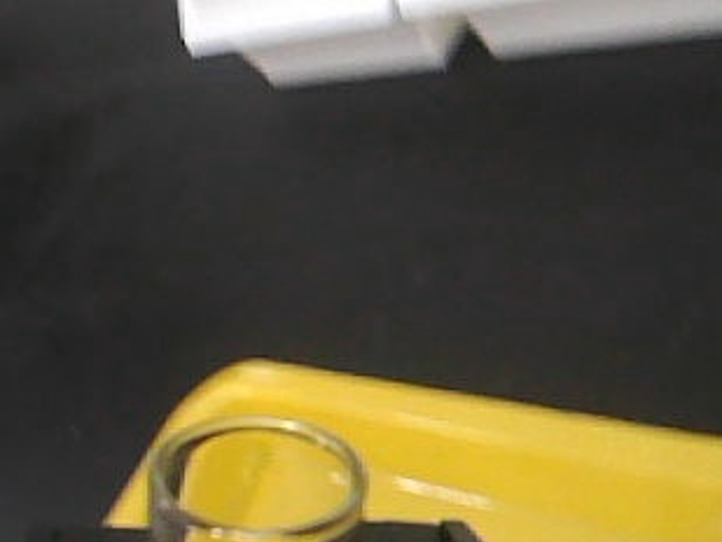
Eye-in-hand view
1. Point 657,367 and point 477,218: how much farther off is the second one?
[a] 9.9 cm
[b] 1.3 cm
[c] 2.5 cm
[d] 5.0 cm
a
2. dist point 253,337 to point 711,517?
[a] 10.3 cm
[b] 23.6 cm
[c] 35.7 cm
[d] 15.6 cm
b
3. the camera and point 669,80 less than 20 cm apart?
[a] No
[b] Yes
a
